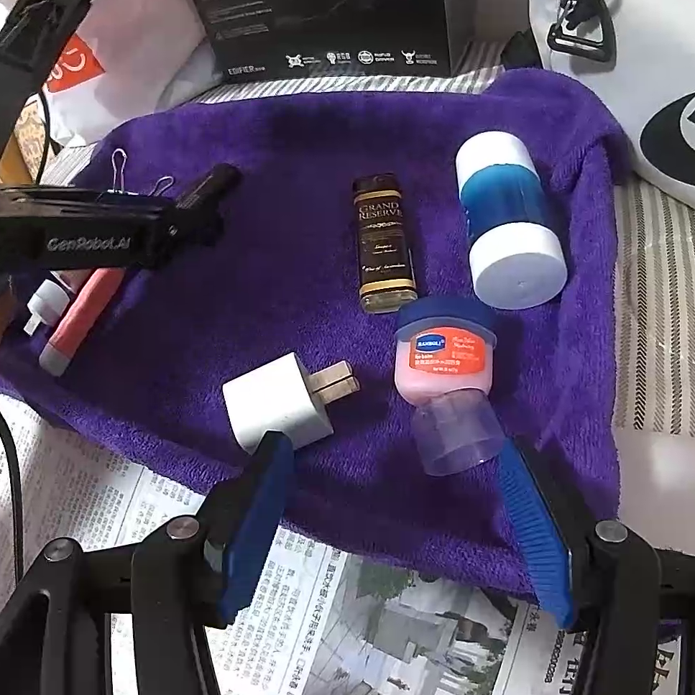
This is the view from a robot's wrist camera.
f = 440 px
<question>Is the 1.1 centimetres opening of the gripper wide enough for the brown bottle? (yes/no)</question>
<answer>no</answer>
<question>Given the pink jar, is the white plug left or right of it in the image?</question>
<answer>left</answer>
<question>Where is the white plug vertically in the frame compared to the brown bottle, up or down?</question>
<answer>down</answer>
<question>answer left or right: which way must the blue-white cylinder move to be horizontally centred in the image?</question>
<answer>left</answer>
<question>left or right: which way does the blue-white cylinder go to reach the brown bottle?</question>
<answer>left</answer>
